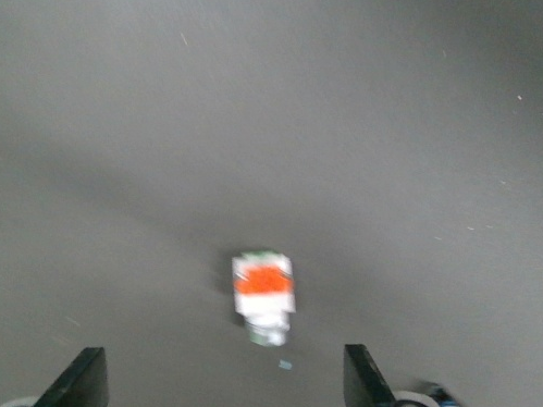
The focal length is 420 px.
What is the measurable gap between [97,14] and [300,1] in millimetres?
131

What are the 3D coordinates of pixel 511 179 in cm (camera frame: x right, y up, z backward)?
(17.3, 1.8, -31.1)

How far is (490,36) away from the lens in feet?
0.94

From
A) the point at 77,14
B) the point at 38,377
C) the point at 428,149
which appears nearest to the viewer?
the point at 77,14

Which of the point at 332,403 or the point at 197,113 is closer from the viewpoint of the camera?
the point at 197,113

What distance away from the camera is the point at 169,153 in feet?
0.96

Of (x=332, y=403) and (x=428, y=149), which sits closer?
(x=428, y=149)

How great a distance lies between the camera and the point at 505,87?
295 mm

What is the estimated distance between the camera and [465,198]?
0.31 m

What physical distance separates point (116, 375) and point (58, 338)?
2.16 inches

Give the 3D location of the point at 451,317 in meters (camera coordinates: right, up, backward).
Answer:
(0.141, -0.090, -0.335)

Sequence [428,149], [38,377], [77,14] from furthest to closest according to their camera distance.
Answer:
[38,377] → [428,149] → [77,14]

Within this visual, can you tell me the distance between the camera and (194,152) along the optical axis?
11.52 inches

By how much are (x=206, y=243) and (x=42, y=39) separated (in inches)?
6.83

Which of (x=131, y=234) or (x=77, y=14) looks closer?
(x=77, y=14)

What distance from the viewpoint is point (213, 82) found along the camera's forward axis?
0.28 m

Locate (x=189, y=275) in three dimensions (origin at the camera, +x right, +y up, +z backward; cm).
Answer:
(-6.2, -5.5, -31.4)

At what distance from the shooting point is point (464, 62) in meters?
0.29

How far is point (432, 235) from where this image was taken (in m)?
0.32

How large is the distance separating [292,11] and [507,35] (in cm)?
14.4

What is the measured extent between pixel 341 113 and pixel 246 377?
21.8cm

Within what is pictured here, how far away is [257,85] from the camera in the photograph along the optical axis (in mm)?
285

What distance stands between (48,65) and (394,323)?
31.3cm
